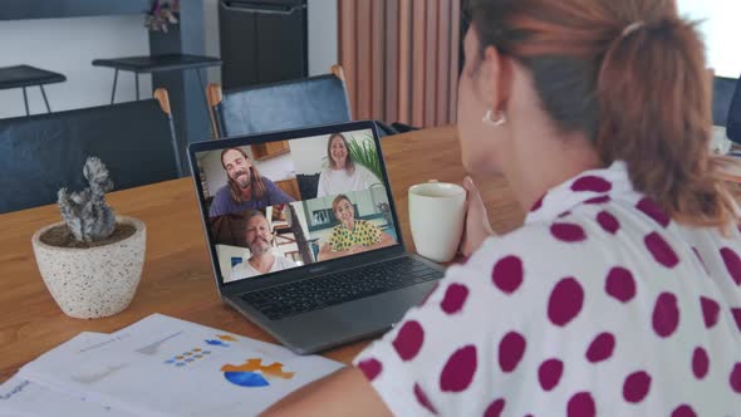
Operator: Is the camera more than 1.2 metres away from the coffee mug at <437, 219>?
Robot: yes
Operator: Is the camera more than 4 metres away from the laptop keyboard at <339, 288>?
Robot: no
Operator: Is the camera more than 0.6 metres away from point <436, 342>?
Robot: yes
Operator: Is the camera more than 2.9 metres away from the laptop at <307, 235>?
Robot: no
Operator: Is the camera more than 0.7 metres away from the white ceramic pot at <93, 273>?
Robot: yes
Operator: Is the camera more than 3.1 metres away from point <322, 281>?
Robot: no
